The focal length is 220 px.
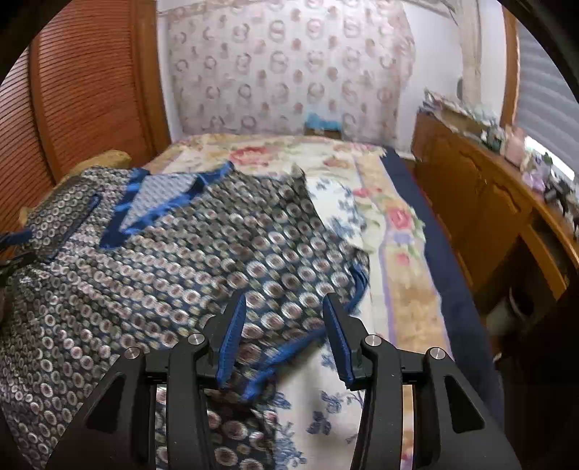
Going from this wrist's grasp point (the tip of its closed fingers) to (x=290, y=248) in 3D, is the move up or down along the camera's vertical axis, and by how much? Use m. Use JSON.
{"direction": "up", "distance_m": 0.028}

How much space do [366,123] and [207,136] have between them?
52.65 inches

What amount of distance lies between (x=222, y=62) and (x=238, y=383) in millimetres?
2212

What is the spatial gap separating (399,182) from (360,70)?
1243 millimetres

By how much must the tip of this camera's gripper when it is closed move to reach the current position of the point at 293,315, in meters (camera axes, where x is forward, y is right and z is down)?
(0.043, 0.007, 0.023)

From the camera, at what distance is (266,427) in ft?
0.367

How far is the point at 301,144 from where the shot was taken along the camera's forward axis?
4.075ft

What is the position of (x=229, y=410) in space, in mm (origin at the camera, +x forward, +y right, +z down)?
(119, -37, 119)

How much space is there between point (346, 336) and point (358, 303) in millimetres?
116

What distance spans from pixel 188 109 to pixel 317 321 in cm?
234.0

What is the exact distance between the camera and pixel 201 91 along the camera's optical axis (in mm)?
1675

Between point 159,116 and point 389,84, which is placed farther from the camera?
point 159,116

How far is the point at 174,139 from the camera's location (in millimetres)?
2016

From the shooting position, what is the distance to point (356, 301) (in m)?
0.184

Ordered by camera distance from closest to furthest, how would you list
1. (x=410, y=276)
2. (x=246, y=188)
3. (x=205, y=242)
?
1. (x=205, y=242)
2. (x=246, y=188)
3. (x=410, y=276)

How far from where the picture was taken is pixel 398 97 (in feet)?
4.744

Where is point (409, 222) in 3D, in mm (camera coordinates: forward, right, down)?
(688, 435, -63)

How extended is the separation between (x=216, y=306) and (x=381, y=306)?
0.405 metres

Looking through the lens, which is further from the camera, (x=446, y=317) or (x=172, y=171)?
(x=172, y=171)

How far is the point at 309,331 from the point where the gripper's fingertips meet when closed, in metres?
0.052

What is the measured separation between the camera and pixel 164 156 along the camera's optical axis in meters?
1.104

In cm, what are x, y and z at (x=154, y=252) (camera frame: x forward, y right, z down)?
(23.3, -15.2, 1.5)

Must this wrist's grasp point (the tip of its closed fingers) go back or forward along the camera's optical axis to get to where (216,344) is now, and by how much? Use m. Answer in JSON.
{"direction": "back", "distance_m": 0.055}

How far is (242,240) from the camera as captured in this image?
0.248 meters

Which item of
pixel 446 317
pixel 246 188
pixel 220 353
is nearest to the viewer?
pixel 220 353

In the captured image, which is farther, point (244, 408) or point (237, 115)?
point (237, 115)

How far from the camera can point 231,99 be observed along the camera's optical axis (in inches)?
67.77
